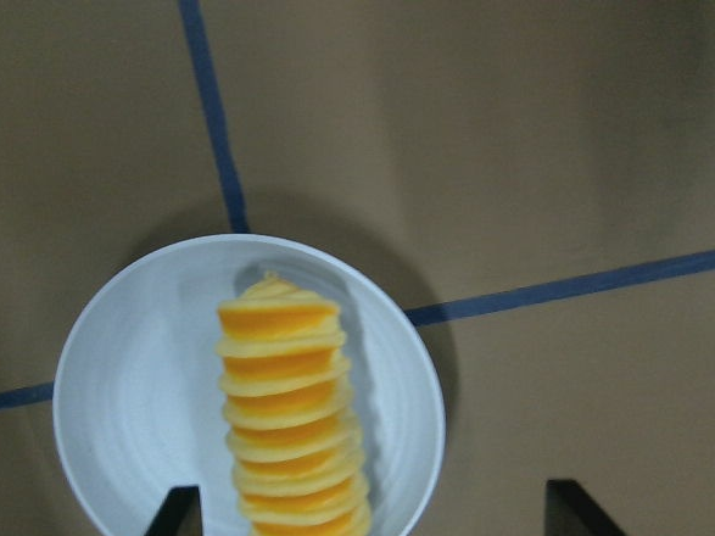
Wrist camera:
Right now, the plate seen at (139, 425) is 7.6 inches from the gripper tips.
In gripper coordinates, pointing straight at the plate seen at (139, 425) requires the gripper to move down.
